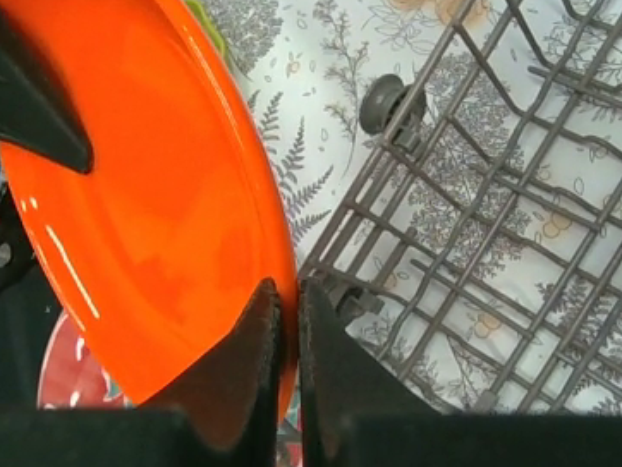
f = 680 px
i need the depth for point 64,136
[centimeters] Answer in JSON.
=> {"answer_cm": 20.2}
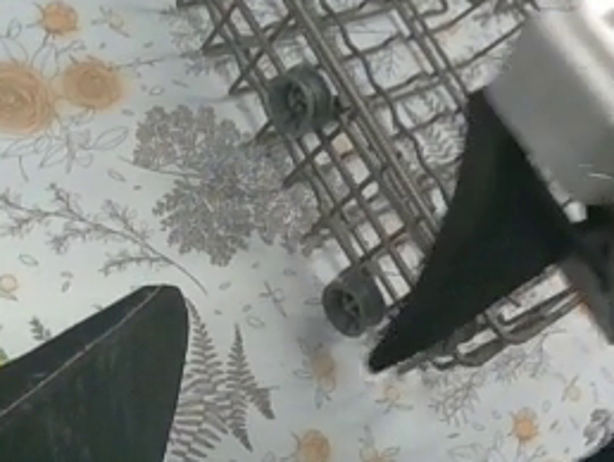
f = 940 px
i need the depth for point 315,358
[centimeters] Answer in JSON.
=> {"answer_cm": 48.1}
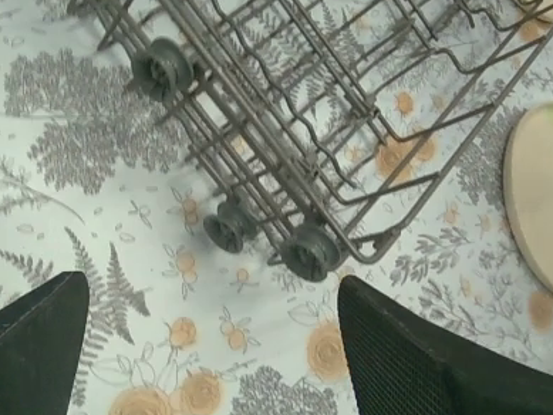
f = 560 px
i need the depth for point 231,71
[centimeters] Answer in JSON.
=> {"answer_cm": 39.5}
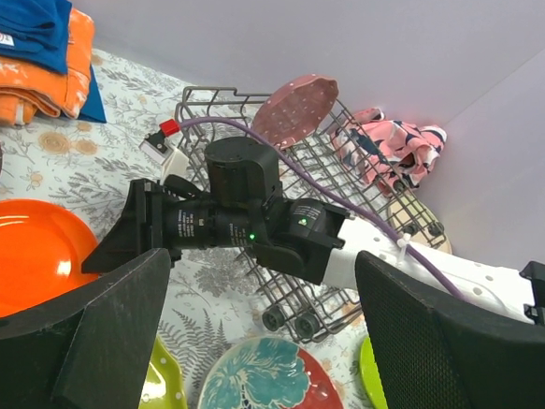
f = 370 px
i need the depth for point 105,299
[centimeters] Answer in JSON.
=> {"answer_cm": 9.2}
